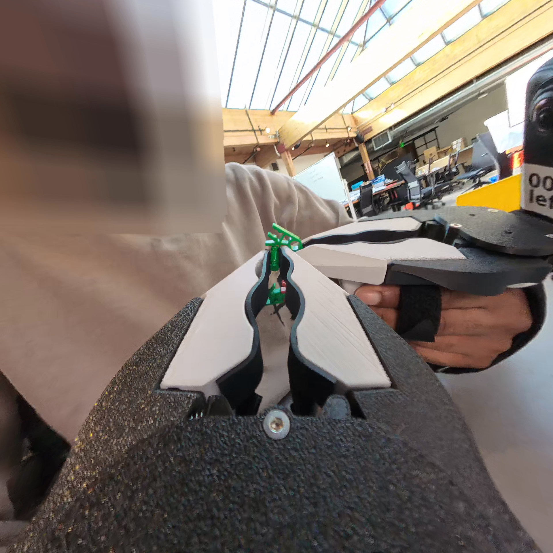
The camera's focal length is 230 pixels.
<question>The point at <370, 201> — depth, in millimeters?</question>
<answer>3692 mm</answer>
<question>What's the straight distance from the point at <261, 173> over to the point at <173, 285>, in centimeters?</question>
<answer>23.0 cm</answer>
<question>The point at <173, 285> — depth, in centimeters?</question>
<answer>23.6 cm</answer>
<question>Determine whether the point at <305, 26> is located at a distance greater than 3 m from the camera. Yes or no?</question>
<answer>yes</answer>
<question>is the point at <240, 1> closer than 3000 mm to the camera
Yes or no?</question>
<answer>no</answer>
